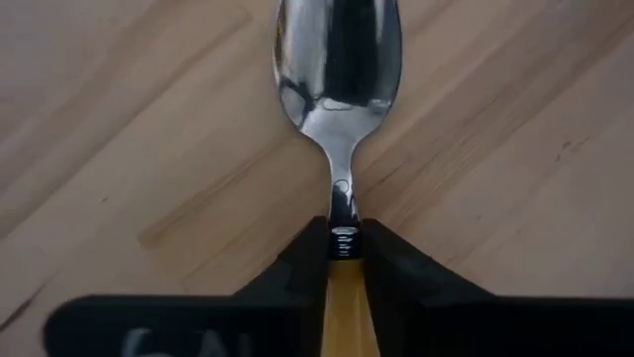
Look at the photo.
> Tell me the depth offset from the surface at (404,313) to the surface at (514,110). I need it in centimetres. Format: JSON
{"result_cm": 3.5}
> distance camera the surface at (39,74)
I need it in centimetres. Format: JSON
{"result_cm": 9.7}
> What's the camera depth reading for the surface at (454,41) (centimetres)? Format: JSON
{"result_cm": 10.1}
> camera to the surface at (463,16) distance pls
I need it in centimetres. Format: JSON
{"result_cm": 10.1}
